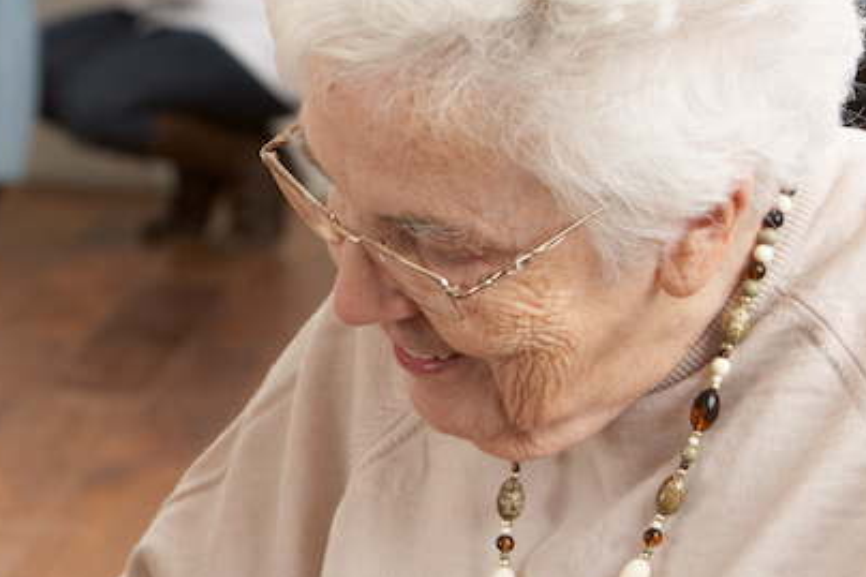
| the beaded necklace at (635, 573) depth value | 1.50 meters |
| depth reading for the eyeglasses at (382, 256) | 1.46 meters |
